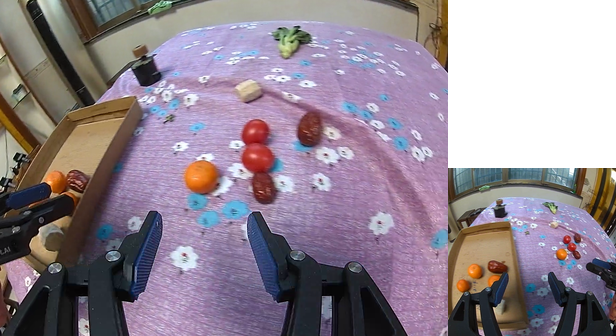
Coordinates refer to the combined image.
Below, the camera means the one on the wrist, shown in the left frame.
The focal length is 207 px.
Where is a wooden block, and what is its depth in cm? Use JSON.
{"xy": [248, 91], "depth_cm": 26.9}
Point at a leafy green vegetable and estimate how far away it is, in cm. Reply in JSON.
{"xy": [290, 40], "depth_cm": 35.3}
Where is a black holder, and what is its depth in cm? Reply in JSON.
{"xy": [146, 68], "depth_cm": 40.6}
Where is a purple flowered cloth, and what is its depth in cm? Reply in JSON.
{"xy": [366, 234], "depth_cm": 13.0}
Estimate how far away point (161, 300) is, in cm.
14.8
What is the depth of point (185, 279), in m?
0.157
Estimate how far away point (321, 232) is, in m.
0.147
